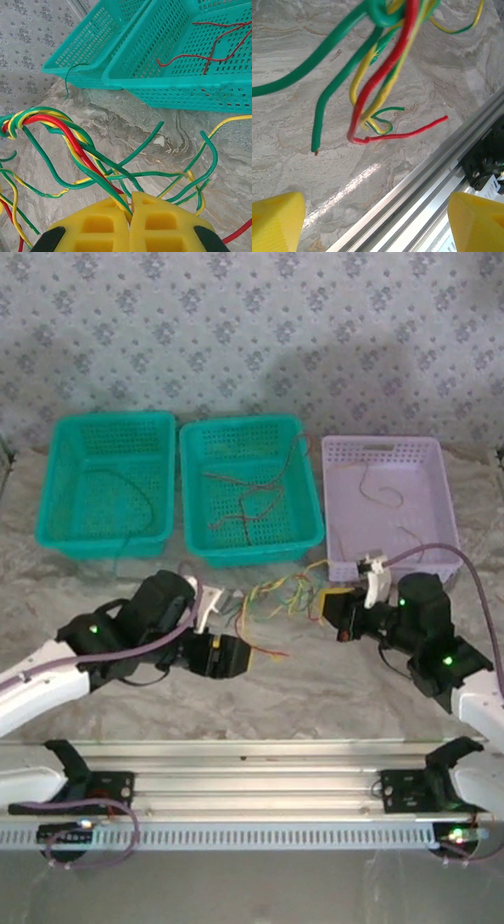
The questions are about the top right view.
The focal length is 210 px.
The depth at the spot at pixel (437, 141) is 34.9 cm.
The depth at the aluminium rail at (449, 162) is 36.1 cm.
The depth at the spot at pixel (431, 236) is 31.6 cm.
The depth at the spot at pixel (271, 244) is 6.6 cm.
The depth at the spot at pixel (324, 217) is 23.4 cm.
The depth at the spot at pixel (456, 205) is 8.6 cm.
The range from the camera to the spot at pixel (267, 79) is 21.8 cm.
